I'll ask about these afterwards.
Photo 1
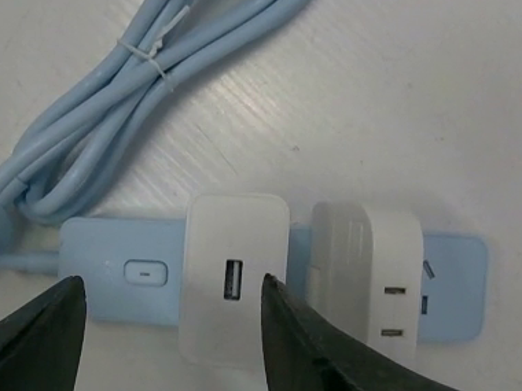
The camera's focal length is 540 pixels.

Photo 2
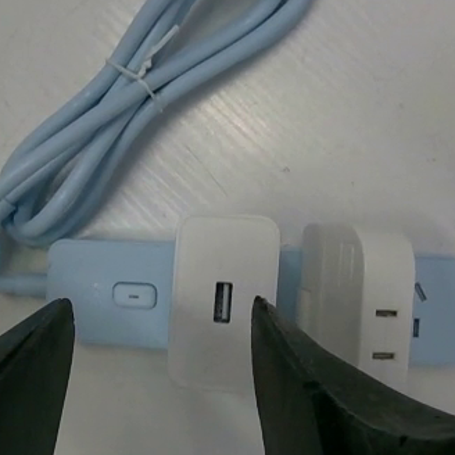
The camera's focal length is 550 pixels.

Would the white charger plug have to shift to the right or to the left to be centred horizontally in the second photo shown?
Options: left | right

left

